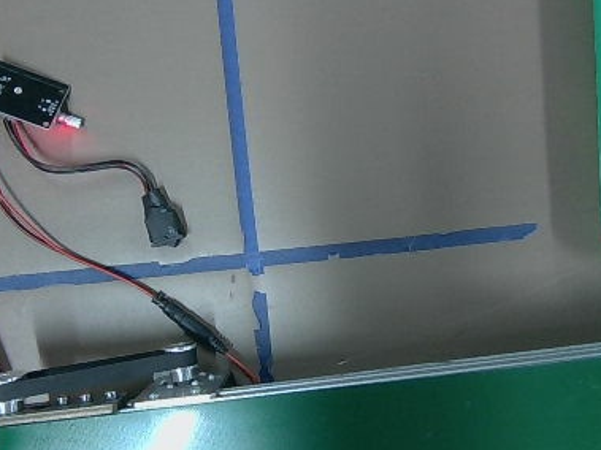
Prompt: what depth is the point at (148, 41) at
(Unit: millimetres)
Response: 484 mm, roughly.

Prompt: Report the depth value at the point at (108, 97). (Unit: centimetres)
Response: It's about 48.6 cm away.

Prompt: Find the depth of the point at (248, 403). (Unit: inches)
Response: I'd say 16.3 in.

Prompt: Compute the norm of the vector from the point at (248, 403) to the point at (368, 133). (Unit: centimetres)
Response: Close to 19.0 cm.

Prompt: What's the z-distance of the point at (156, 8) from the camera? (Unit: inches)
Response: It's about 19.0 in away.

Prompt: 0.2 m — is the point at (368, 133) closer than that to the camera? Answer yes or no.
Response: no

